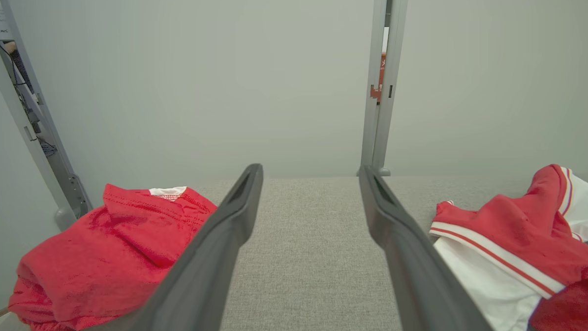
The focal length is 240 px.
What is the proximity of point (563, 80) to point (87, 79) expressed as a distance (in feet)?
4.468

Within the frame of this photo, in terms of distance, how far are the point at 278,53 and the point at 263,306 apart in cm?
58.2

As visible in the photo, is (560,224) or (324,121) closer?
(560,224)

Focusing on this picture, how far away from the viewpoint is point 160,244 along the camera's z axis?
219mm

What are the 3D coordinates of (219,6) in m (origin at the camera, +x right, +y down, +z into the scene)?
(-0.184, -0.394, 0.581)

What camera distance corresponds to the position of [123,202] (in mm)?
230

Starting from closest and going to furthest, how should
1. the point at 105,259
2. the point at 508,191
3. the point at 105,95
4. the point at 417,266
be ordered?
the point at 417,266, the point at 105,259, the point at 508,191, the point at 105,95

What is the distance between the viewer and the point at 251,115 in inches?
27.57

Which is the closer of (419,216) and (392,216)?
(392,216)

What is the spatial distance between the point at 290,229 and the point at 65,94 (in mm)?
807

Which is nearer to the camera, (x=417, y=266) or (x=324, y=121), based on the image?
(x=417, y=266)

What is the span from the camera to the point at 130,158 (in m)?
0.770

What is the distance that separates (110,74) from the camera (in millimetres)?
656

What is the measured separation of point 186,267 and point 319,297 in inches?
8.33

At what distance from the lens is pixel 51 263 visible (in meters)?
0.190

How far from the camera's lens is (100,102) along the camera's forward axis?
69.2 cm

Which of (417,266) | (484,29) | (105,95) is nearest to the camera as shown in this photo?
(417,266)

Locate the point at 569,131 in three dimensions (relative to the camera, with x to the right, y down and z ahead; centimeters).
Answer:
(87.6, -10.6, 69.1)

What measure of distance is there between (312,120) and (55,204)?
0.699 m

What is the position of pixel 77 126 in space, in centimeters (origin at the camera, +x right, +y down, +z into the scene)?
(-66.4, -12.0, 72.7)

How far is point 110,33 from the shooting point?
0.610m

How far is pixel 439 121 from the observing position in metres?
0.689

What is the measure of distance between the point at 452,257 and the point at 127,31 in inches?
32.58
